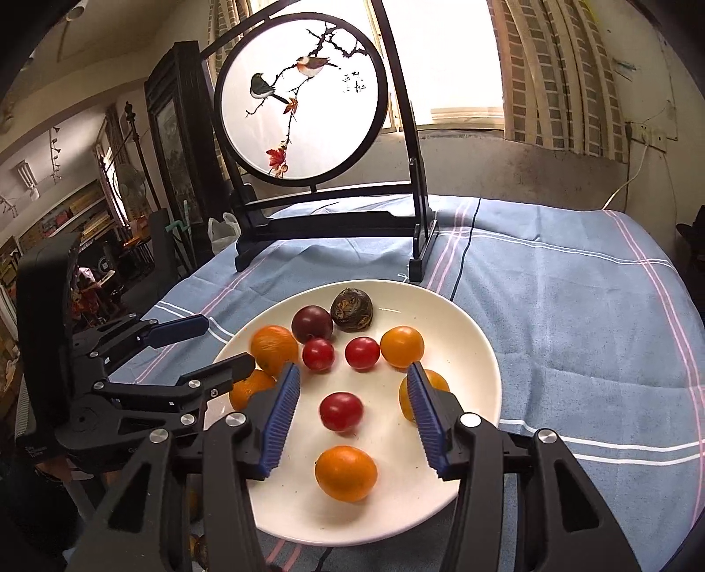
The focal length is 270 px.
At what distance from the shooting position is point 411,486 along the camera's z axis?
144 millimetres

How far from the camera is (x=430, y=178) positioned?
0.96 m

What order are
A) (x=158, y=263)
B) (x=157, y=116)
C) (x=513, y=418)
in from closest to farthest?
1. (x=513, y=418)
2. (x=157, y=116)
3. (x=158, y=263)

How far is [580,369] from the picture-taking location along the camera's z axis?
179mm

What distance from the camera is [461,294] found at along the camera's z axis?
11.94 inches

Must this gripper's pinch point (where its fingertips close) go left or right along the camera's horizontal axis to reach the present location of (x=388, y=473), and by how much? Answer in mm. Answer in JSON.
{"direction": "right", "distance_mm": 23}

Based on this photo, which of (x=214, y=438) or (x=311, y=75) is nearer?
(x=214, y=438)

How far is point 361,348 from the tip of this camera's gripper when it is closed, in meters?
0.10

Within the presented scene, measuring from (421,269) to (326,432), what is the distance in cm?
23.3

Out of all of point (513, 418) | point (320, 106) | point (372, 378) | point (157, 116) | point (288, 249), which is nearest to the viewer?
point (513, 418)

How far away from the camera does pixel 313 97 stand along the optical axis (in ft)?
1.01

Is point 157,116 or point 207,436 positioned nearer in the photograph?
point 207,436

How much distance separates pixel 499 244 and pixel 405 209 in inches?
8.58

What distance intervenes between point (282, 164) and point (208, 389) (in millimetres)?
383

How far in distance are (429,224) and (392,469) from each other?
1.103 ft

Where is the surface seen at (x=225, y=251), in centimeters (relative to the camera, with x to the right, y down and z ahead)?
(-30.3, -11.4, 57.9)

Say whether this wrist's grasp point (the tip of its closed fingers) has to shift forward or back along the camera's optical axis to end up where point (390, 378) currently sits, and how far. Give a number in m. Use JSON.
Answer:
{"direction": "forward", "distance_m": 0.098}

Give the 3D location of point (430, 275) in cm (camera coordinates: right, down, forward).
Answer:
(9.9, -3.2, 34.6)

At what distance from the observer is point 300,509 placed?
0.14 m

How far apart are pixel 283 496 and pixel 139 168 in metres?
2.50

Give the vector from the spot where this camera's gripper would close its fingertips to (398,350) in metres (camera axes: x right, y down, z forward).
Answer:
(0.035, 0.006, 0.089)

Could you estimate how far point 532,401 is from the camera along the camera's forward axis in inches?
6.88

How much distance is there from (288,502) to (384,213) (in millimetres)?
377

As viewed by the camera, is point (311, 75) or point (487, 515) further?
point (311, 75)

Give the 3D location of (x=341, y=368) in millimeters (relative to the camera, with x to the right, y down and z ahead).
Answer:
(-12, 64, 248)

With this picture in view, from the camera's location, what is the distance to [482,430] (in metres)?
0.07

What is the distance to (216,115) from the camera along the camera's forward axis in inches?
13.93
